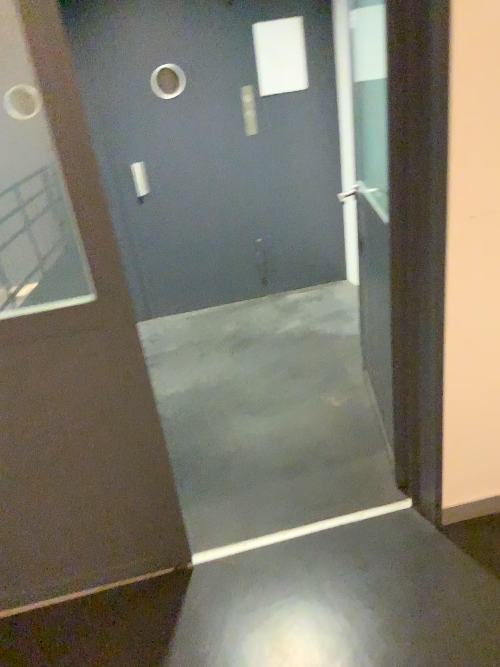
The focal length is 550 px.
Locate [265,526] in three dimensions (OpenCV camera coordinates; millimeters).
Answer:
(63, 749, 2064)

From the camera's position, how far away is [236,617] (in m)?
1.73

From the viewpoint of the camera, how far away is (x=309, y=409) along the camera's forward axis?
8.92 feet

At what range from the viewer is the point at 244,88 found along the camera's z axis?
3.58m

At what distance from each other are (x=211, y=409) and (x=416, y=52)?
6.23 feet

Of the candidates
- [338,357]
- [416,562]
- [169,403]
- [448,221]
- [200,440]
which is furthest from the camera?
[338,357]

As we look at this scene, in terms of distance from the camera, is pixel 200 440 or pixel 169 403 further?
pixel 169 403

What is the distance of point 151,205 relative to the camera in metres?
3.77

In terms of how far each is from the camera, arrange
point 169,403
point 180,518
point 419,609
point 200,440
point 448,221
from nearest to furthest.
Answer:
point 448,221, point 419,609, point 180,518, point 200,440, point 169,403

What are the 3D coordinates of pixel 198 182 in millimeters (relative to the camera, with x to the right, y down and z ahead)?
(-348, -983, 3770)

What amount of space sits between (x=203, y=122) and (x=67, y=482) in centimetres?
263

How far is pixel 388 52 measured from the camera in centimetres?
156

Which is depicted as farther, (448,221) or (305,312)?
(305,312)

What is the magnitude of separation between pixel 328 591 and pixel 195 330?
221cm

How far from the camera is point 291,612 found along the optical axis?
1721mm

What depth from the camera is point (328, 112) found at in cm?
376

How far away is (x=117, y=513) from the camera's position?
1.84 meters

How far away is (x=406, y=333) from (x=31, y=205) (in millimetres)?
1241

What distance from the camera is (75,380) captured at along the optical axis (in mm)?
1617

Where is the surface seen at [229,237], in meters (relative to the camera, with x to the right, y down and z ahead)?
(-0.14, -0.64, 3.97)

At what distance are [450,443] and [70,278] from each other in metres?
1.31

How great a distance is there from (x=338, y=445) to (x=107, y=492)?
107 cm

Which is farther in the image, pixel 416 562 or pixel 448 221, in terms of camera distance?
pixel 416 562
